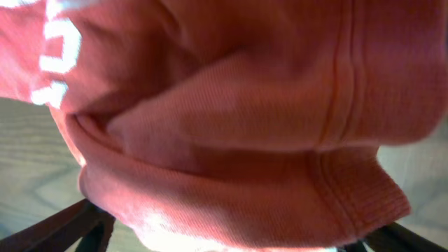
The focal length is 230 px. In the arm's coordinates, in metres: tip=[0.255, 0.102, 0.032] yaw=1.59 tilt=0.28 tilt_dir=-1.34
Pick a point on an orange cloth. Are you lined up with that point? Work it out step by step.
Orange cloth: at (232, 101)
Where the gripper would land: (243, 148)
Gap right in the picture ≈ 0.005 m (as if seen from straight overhead; perspective puts the point's pixel left of the landing spot)
Gap up in the picture ≈ 0.050 m
Picture right, in the arm's axes = (cos(yaw), sin(yaw)) = (cos(1.59), sin(1.59)) = (-0.019, 1.000)
Picture up, in the arm's axes = (-sin(yaw), cos(yaw)) = (-1.000, -0.019)
Move = gap right × picture right + gap up × picture up = 0.005 × (-0.019, 1.000) + 0.050 × (-1.000, -0.019) = (-0.050, 0.004) m
New position = tip + move = (0.255, 0.102) + (-0.050, 0.004) = (0.205, 0.106) m
Distance to move = √((-0.050)² + 0.004²) = 0.050 m
Lined up (within 0.02 m)? 0.050 ≥ 0.02, so no
